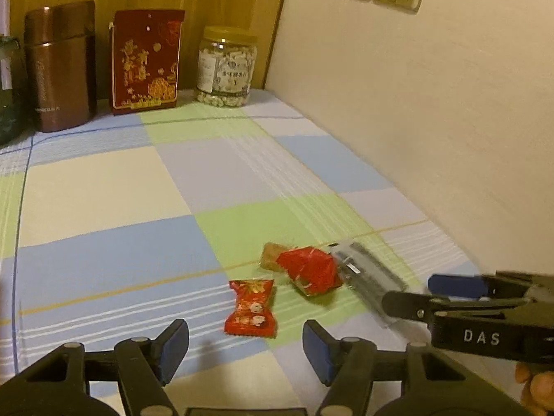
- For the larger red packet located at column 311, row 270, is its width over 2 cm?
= yes
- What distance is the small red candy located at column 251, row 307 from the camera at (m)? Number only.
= 0.203
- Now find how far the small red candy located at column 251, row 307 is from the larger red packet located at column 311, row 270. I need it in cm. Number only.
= 4.9
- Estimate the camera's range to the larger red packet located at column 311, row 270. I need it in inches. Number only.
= 8.2
